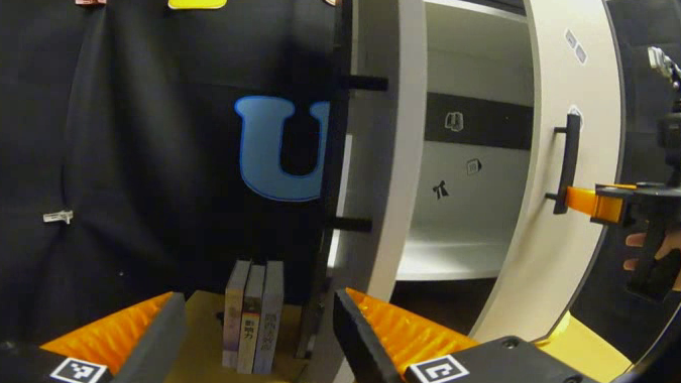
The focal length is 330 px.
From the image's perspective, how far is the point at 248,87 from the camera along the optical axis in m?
0.822

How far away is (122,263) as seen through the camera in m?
0.771

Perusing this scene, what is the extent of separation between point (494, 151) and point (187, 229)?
0.866m

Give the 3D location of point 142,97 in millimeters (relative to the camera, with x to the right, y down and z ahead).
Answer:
(-521, -279, 706)

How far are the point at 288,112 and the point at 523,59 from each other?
2.166ft

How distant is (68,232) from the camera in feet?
2.128

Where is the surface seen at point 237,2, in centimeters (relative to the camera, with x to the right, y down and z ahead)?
(-27.6, -63.1, 76.0)

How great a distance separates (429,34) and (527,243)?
490mm

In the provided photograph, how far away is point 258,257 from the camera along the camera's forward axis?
3.021 ft

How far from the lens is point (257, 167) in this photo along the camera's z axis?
873mm

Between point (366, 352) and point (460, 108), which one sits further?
point (460, 108)

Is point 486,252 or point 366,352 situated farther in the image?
point 486,252

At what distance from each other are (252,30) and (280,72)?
168mm

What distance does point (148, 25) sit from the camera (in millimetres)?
680

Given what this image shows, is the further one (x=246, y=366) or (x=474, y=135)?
(x=474, y=135)

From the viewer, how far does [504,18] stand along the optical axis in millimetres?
442

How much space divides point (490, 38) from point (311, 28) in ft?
1.742

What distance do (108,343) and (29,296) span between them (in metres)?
0.813

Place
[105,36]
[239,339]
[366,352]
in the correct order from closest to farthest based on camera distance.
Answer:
[366,352] → [239,339] → [105,36]

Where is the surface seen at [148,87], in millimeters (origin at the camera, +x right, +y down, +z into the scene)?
(-507, -313, 708)

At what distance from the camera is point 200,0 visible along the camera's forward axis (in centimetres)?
71.9

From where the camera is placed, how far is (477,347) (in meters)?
0.091

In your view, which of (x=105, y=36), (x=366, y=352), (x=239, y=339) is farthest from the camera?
(x=105, y=36)
